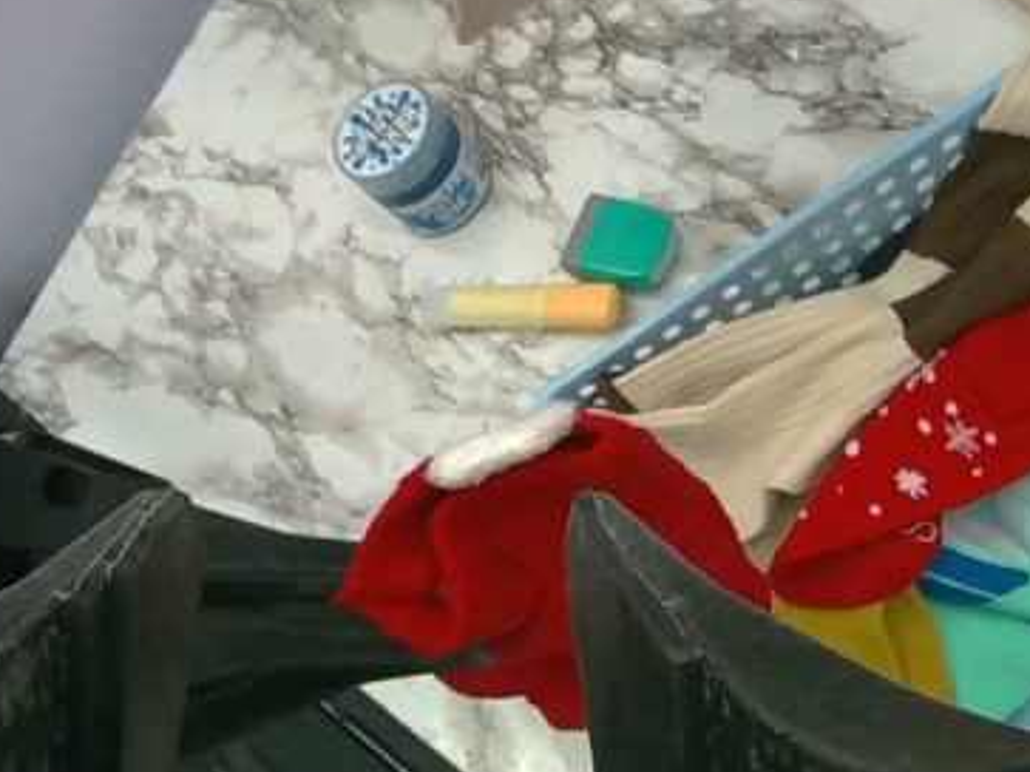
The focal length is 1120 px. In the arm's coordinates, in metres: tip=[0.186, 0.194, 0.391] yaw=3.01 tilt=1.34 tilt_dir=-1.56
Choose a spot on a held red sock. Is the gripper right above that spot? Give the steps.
Held red sock: at (540, 549)
Going straight down, the gripper lands at: (892, 758)
Offset right in the picture ~ -0.003 m
Offset up in the picture ~ 0.011 m
Picture right, in the arm's axes = (cos(yaw), sin(yaw)) = (cos(3.01), sin(3.01)) = (-0.991, 0.131)
Picture up, in the arm's axes = (-sin(yaw), cos(yaw)) = (-0.131, -0.991)
Move = offset right * picture right + offset up * picture up = -0.003 * (-0.991, 0.131) + 0.011 * (-0.131, -0.991) = (0.002, -0.011) m
Target = tip + move = (0.186, 0.194) + (0.002, -0.011) = (0.188, 0.183) m
Distance to move = sqrt(0.002**2 + (-0.011)**2) = 0.011 m
Lined up (within 0.02 m)? 0.011 < 0.02, so yes
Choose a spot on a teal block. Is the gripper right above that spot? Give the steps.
Teal block: at (619, 239)
Going straight down, the gripper lands at: (892, 758)
Offset right in the picture ~ -0.083 m
Offset up in the picture ~ 0.253 m
Picture right, in the arm's axes = (cos(yaw), sin(yaw)) = (cos(3.01), sin(3.01)) = (-0.991, 0.131)
Picture up, in the arm's axes = (-sin(yaw), cos(yaw)) = (-0.131, -0.991)
Move = offset right * picture right + offset up * picture up = -0.083 * (-0.991, 0.131) + 0.253 * (-0.131, -0.991) = (0.049, -0.262) m
Target = tip + move = (0.186, 0.194) + (0.049, -0.262) = (0.235, -0.068) m
Distance to move = sqrt(0.049**2 + (-0.262)**2) = 0.267 m
Lined up (within 0.02 m)? 0.267 >= 0.02, so no
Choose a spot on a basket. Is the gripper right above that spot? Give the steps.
Basket: at (838, 236)
Going straight down, the gripper lands at: (892, 758)
Offset right in the picture ~ 0.025 m (measured in the arm's xy plane; from this camera angle, the point appears left of the landing spot)
Offset up in the picture ~ 0.202 m
Picture right, in the arm's axes = (cos(yaw), sin(yaw)) = (cos(3.01), sin(3.01)) = (-0.991, 0.131)
Picture up, in the arm's axes = (-sin(yaw), cos(yaw)) = (-0.131, -0.991)
Move = offset right * picture right + offset up * picture up = 0.025 * (-0.991, 0.131) + 0.202 * (-0.131, -0.991) = (-0.051, -0.197) m
Target = tip + move = (0.186, 0.194) + (-0.051, -0.197) = (0.135, -0.003) m
Distance to move = sqrt((-0.051)**2 + (-0.197)**2) = 0.203 m
Lined up (within 0.02 m)? 0.203 >= 0.02, so no
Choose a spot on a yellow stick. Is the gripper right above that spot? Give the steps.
Yellow stick: at (540, 305)
Going straight down, the gripper lands at: (892, 758)
Offset right in the picture ~ -0.132 m
Offset up in the picture ~ 0.232 m
Picture right, in the arm's axes = (cos(yaw), sin(yaw)) = (cos(3.01), sin(3.01)) = (-0.991, 0.131)
Picture up, in the arm's axes = (-sin(yaw), cos(yaw)) = (-0.131, -0.991)
Move = offset right * picture right + offset up * picture up = -0.132 * (-0.991, 0.131) + 0.232 * (-0.131, -0.991) = (0.100, -0.247) m
Target = tip + move = (0.186, 0.194) + (0.100, -0.247) = (0.286, -0.053) m
Distance to move = sqrt(0.100**2 + (-0.247)**2) = 0.266 m
Lined up (within 0.02 m)? 0.266 >= 0.02, so no
